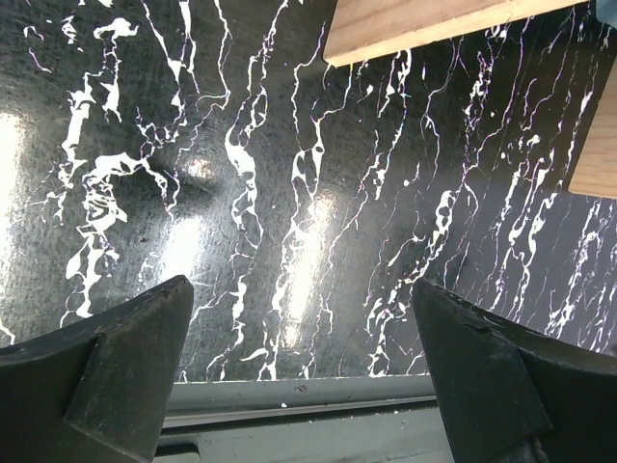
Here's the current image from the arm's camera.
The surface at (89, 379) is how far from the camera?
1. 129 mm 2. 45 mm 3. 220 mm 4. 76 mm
4.

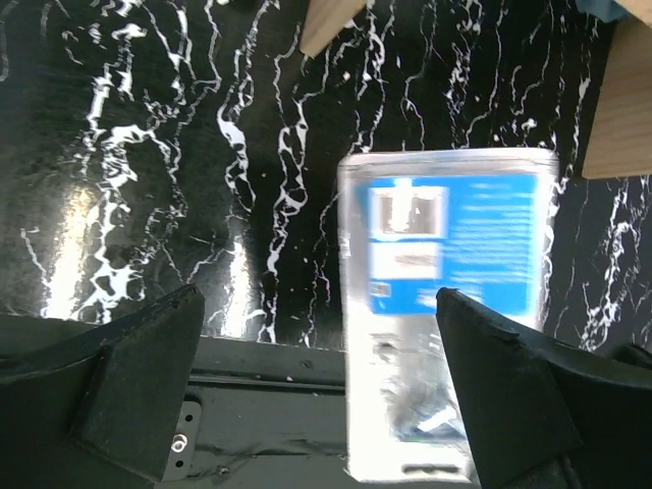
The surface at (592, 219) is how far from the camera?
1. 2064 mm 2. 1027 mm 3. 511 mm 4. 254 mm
3.

